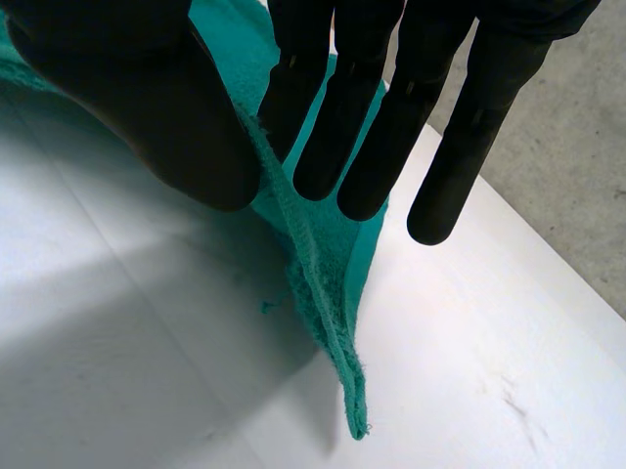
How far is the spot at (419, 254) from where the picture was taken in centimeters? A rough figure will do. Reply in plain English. The camera is 29 centimeters from the spot at (419, 254).
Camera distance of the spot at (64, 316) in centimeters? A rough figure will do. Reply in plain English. Roughly 13 centimeters.
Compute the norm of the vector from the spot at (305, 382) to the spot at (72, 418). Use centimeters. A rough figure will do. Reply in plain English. The distance is about 8 centimeters.
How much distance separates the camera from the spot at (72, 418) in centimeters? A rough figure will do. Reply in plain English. I'd say 11 centimeters.
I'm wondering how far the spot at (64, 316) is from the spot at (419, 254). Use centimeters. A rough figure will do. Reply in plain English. 23 centimeters or so.
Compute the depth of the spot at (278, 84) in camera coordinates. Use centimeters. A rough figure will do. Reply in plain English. Maybe 13 centimeters.
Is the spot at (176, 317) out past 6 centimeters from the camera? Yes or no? yes
